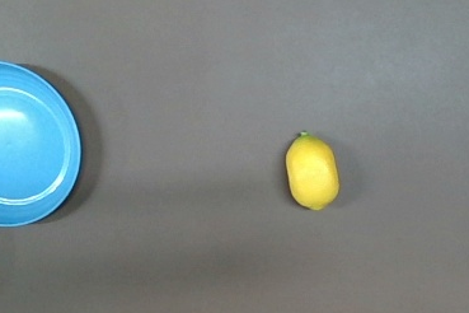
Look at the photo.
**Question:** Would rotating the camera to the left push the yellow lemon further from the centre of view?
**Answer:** yes

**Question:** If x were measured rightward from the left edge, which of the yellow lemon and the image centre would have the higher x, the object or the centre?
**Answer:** the object

